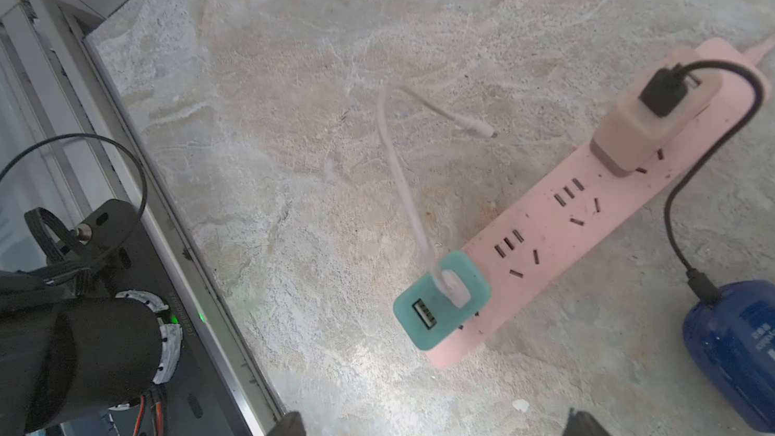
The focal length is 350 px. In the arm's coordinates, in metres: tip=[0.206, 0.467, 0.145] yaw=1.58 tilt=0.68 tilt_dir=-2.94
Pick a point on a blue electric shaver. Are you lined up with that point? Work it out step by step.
Blue electric shaver: pixel (767, 360)
Going straight down, the gripper lands at: (468, 358)
Error right in the image ≈ 0.144 m
Error up in the image ≈ 0.008 m
Image right, in the arm's axes = (cos(yaw), sin(yaw)) = (cos(1.58), sin(1.58)) = (-0.009, 1.000)
Image up, in the arm's axes = (-sin(yaw), cos(yaw)) = (-1.000, -0.009)
Move = error right × image right + error up × image up = 0.144 × (-0.009, 1.000) + 0.008 × (-1.000, -0.009) = (-0.009, 0.144) m
Goal = tip + move = (0.206, 0.467) + (-0.009, 0.144) = (0.197, 0.611) m
Length of the move = √((-0.009)² + 0.144²) = 0.144 m
Lined up (within 0.02 m)? 0.144 ≥ 0.02, so no
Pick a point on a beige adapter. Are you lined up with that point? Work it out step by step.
Beige adapter: pixel (650, 122)
Going straight down, the gripper lands at: (468, 358)
Error right in the image ≈ 0.083 m
Error up in the image ≈ 0.101 m
Image right, in the arm's axes = (cos(yaw), sin(yaw)) = (cos(1.58), sin(1.58)) = (-0.009, 1.000)
Image up, in the arm's axes = (-sin(yaw), cos(yaw)) = (-1.000, -0.009)
Move = error right × image right + error up × image up = 0.083 × (-0.009, 1.000) + 0.101 × (-1.000, -0.009) = (-0.102, 0.082) m
Goal = tip + move = (0.206, 0.467) + (-0.102, 0.082) = (0.104, 0.549) m
Length of the move = √((-0.102)² + 0.082²) = 0.131 m
Lined up (within 0.02 m)? 0.131 ≥ 0.02, so no
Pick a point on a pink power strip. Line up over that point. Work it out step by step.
Pink power strip: pixel (574, 219)
Going straight down, the gripper lands at: (468, 358)
Error right in the image ≈ 0.061 m
Error up in the image ≈ 0.072 m
Image right, in the arm's axes = (cos(yaw), sin(yaw)) = (cos(1.58), sin(1.58)) = (-0.009, 1.000)
Image up, in the arm's axes = (-sin(yaw), cos(yaw)) = (-1.000, -0.009)
Move = error right × image right + error up × image up = 0.061 × (-0.009, 1.000) + 0.072 × (-1.000, -0.009) = (-0.073, 0.060) m
Goal = tip + move = (0.206, 0.467) + (-0.073, 0.060) = (0.133, 0.527) m
Length of the move = √((-0.073)² + 0.060²) = 0.094 m
Lined up before the move (within 0.02 m)? 0.094 ≥ 0.02, so no
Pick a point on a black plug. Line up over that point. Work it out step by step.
Black plug: pixel (663, 91)
Going straight down, the gripper lands at: (468, 358)
Error right in the image ≈ 0.083 m
Error up in the image ≈ 0.107 m
Image right, in the arm's axes = (cos(yaw), sin(yaw)) = (cos(1.58), sin(1.58)) = (-0.009, 1.000)
Image up, in the arm's axes = (-sin(yaw), cos(yaw)) = (-1.000, -0.009)
Move = error right × image right + error up × image up = 0.083 × (-0.009, 1.000) + 0.107 × (-1.000, -0.009) = (-0.108, 0.082) m
Goal = tip + move = (0.206, 0.467) + (-0.108, 0.082) = (0.098, 0.549) m
Length of the move = √((-0.108)² + 0.082²) = 0.136 m
Lined up before the move (within 0.02 m)? 0.136 ≥ 0.02, so no
